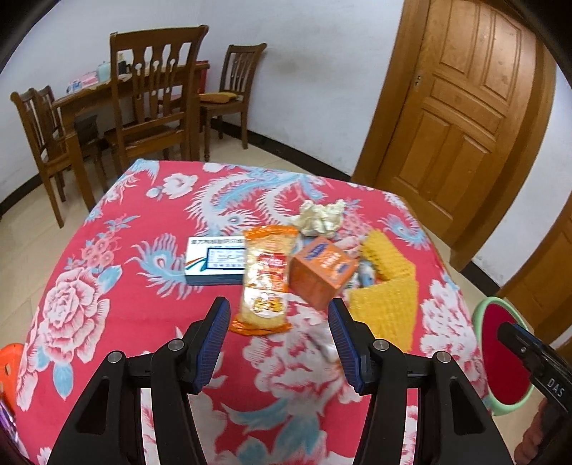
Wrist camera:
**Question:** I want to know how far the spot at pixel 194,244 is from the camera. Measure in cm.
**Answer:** around 21.5cm

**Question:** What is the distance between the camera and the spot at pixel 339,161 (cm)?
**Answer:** around 139.5cm

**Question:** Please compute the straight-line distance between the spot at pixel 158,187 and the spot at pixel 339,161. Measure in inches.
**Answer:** around 52.3in

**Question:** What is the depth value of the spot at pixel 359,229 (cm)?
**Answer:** around 30.8cm

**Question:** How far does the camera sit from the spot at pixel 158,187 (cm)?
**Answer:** around 30.4cm

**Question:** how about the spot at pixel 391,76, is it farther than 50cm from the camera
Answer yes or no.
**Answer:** yes

